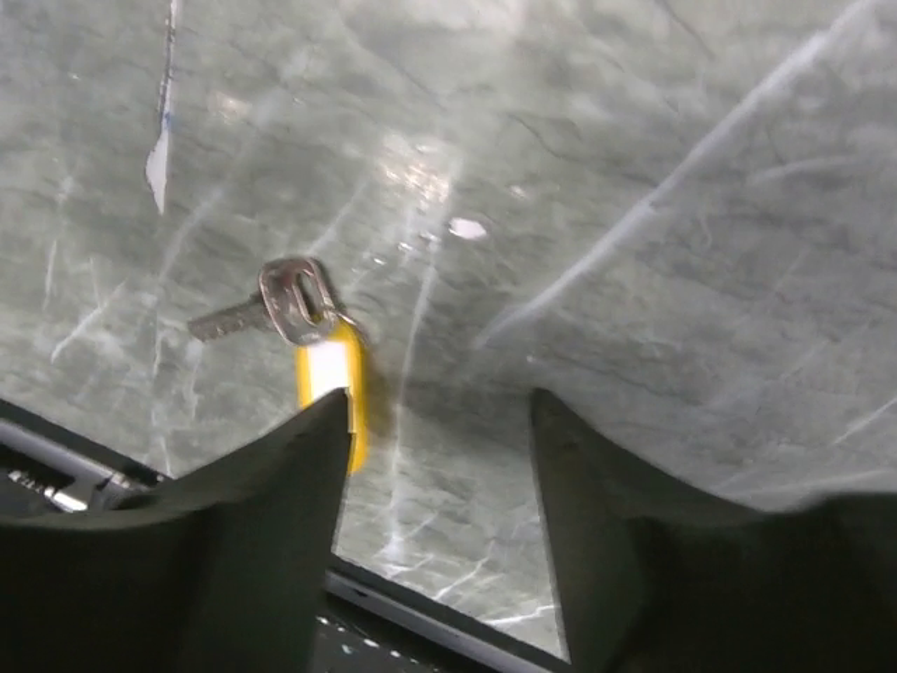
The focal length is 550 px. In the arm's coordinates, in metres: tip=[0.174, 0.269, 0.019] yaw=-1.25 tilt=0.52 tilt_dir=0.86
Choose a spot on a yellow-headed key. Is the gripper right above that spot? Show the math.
Yellow-headed key: at (328, 365)
Spot straight below the gripper: (449, 385)
Error right in the image ≈ -0.034 m
Error up in the image ≈ 0.004 m
Image right, in the arm's axes = (cos(yaw), sin(yaw)) = (cos(-1.25), sin(-1.25)) = (0.315, -0.949)
Image up, in the arm's axes = (-sin(yaw), cos(yaw)) = (0.949, 0.315)
Move = error right × image right + error up × image up = -0.034 × (0.315, -0.949) + 0.004 × (0.949, 0.315) = (-0.007, 0.034) m
Goal = tip + move = (0.174, 0.269) + (-0.007, 0.034) = (0.167, 0.303) m
Distance to move = √((-0.007)² + 0.034²) = 0.035 m
Lined up (within 0.02 m)? 0.035 ≥ 0.02, so no
